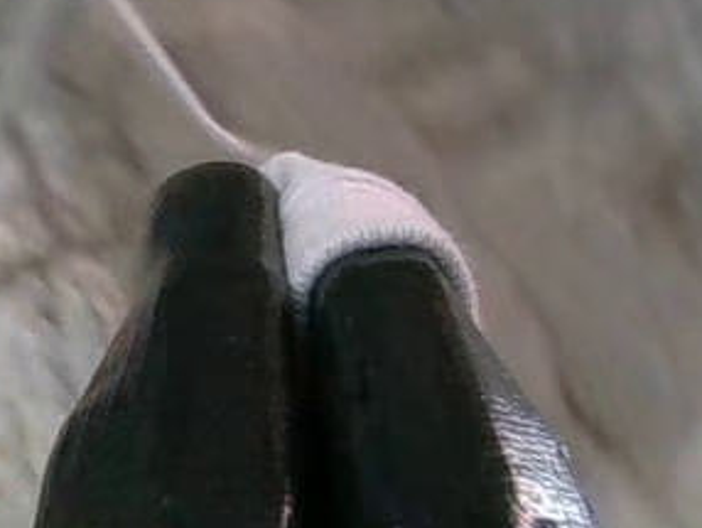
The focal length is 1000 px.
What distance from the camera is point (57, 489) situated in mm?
65

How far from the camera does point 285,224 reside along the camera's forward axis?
84 mm

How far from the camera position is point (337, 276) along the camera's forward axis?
7.6 cm

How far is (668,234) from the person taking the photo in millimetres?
1117

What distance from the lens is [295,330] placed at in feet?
0.247

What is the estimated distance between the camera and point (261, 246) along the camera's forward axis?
3.06 inches

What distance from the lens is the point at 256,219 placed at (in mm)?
81

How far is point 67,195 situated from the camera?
40.92 inches

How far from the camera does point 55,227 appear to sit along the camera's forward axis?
1011mm
